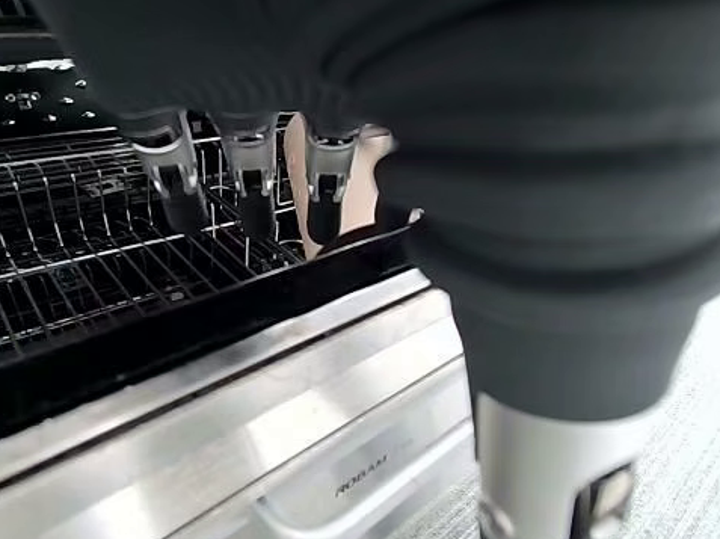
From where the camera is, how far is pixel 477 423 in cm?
8.5

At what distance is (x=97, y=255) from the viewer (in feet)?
1.34

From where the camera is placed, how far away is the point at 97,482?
108mm

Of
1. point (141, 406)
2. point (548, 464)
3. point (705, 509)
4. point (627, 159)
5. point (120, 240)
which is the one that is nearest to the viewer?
point (627, 159)

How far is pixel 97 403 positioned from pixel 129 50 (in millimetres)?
93

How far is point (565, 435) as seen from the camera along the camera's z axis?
7.4 cm

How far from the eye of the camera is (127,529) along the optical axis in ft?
0.39

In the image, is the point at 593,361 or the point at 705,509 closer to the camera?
the point at 593,361

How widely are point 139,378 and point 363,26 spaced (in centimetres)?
9.8

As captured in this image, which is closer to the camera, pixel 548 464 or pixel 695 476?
pixel 548 464

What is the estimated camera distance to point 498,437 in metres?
0.08

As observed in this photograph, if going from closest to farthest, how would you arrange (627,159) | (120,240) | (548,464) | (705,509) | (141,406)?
(627,159) < (548,464) < (141,406) < (120,240) < (705,509)

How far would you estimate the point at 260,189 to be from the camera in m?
0.17

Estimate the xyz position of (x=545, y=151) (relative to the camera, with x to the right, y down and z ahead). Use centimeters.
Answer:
(2.0, -1.3, 5.5)

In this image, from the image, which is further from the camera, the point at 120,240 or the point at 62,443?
the point at 120,240

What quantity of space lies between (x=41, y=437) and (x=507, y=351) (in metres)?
0.11

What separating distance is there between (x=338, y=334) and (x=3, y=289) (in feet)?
1.12

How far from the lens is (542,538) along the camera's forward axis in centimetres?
8.1

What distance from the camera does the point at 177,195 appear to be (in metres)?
0.15

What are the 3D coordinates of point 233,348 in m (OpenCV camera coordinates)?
(-0.036, 0.022, 0.128)

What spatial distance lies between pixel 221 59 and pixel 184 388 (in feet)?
0.26

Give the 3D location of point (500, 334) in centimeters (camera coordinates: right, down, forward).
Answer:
(2.0, 0.9, 6.8)

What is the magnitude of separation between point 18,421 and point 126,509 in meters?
0.04
